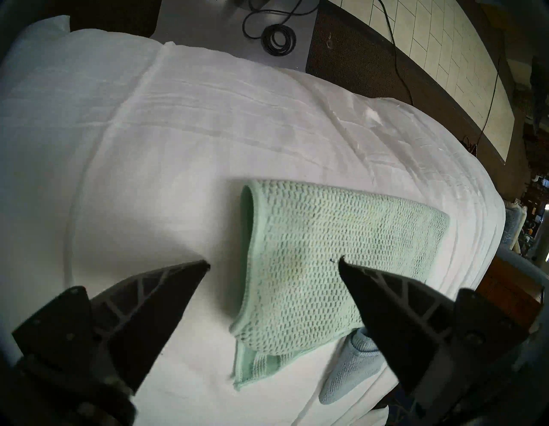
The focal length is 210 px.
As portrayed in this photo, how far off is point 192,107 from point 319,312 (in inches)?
6.87

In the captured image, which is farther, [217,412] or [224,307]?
[217,412]

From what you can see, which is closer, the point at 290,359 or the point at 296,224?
the point at 296,224

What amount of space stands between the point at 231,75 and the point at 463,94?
7.238 ft

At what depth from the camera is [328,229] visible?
0.137 m

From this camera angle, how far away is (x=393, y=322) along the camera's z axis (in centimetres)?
6.8

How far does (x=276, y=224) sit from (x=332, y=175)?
0.084 meters

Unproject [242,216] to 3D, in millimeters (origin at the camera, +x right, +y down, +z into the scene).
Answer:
(-17, 5, 121)

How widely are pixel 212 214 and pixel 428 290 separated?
0.106 metres

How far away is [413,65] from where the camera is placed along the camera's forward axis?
1049mm

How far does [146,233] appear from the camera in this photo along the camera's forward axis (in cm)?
10.0

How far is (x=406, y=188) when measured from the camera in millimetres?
220

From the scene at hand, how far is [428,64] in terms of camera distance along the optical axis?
3.602 feet

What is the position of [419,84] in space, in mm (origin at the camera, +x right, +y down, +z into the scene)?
(926, -774, 1130)

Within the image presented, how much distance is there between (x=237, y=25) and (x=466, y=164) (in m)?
0.766

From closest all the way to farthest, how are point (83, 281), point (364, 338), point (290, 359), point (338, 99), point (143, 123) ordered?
point (83, 281), point (143, 123), point (290, 359), point (364, 338), point (338, 99)

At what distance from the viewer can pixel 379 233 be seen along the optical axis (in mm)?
172

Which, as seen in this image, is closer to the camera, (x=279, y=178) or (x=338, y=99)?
(x=279, y=178)

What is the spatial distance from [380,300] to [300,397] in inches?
9.62

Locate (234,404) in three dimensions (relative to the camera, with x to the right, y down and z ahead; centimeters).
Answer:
(-3.3, 17.9, 16.2)

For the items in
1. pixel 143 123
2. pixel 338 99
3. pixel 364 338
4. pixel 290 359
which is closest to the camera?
pixel 143 123

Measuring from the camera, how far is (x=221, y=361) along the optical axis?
0.132 metres

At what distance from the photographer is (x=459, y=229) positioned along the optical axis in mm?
283
